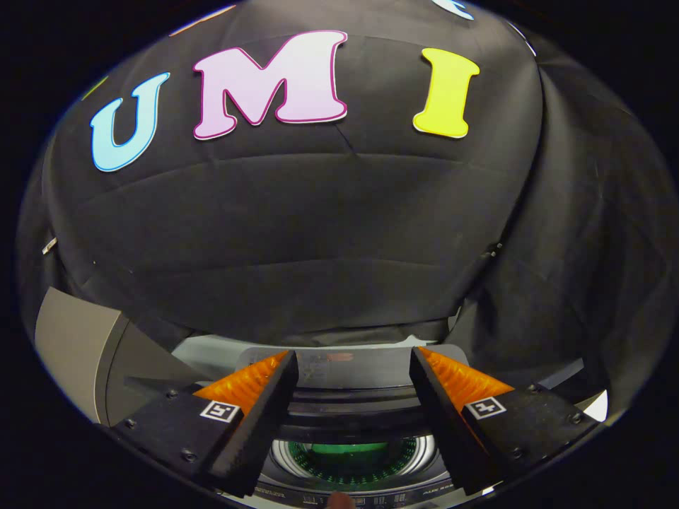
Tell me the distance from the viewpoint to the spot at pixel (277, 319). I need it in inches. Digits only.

34.1

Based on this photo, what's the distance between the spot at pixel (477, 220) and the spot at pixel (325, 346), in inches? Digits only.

35.4

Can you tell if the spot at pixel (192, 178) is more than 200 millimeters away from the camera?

yes

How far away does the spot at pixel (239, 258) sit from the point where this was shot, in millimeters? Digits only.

646

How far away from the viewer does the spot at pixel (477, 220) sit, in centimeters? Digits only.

61.0

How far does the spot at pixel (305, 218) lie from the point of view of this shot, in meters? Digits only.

0.582

